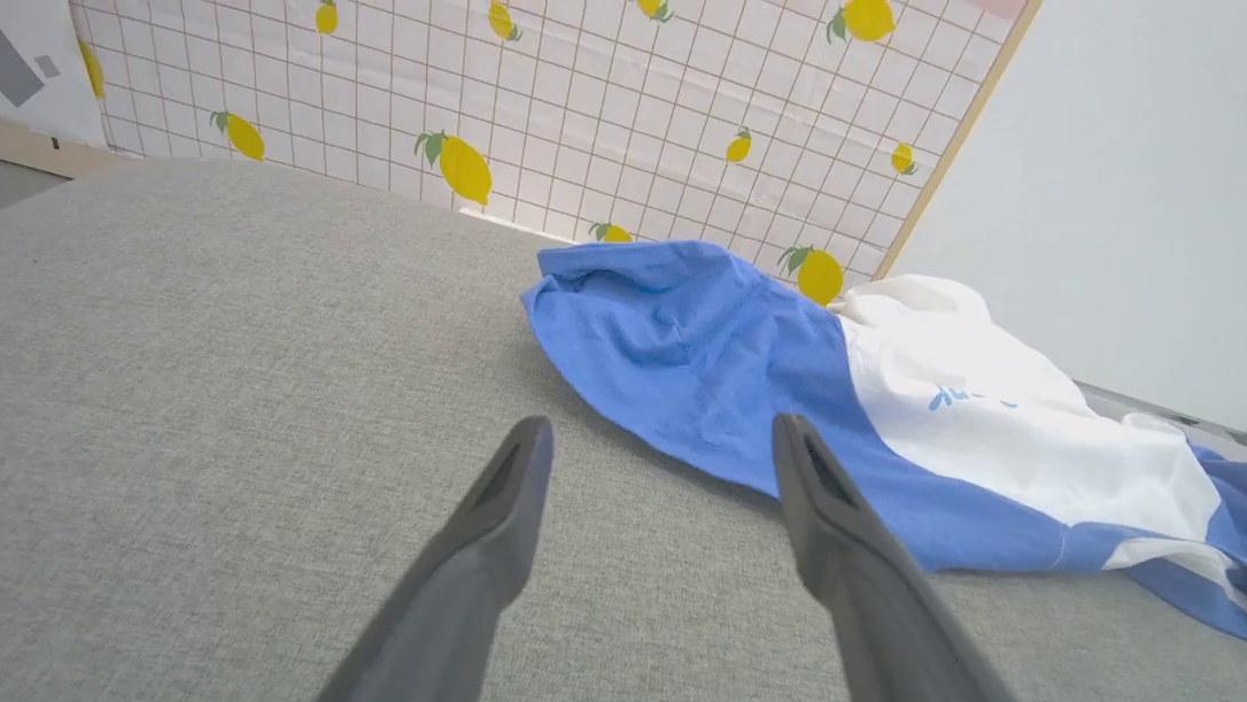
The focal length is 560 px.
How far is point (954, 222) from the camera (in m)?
1.043
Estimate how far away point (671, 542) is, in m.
0.206
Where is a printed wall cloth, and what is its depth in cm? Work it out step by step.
Location: (730, 122)
Opposite edges: (117, 151), (943, 151)
Apparent size = 943 - 117 = 826 px
True size ≈ 129.4 cm
Depth = focal length · true size / apparent size = 560 · 129.4 / 826 = 87.7 cm
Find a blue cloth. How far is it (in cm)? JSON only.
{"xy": [690, 346], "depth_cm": 26.5}
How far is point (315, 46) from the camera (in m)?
0.766
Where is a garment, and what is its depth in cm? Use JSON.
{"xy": [1016, 484], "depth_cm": 26.9}
